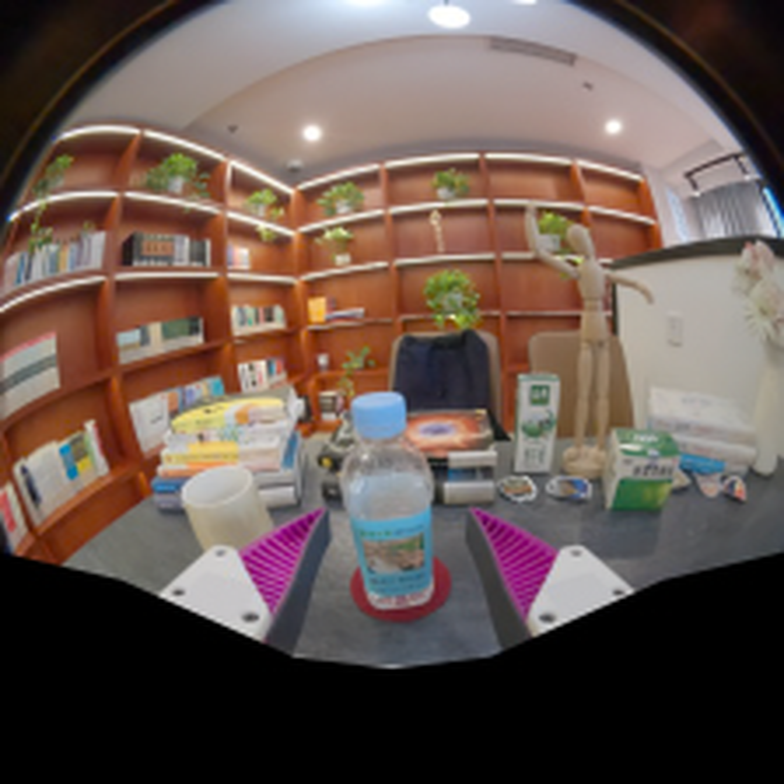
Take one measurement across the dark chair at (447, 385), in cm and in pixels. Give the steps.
Real span ≈ 35.6 cm
Opposite edges: (390, 385), (498, 385)
Span in the image = 498 − 390 = 108 px
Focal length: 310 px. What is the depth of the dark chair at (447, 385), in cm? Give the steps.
Depth = focal length × real span ÷ span in the image = 310 × 35.6 ÷ 108 = 102.2 cm
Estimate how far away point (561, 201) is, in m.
1.707
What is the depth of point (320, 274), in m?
2.365
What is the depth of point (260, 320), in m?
2.085
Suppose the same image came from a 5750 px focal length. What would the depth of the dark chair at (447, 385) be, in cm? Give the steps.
Depth = focal length × real span ÷ span in the image = 5750 × 35.6 ÷ 108 = 1895.4 cm
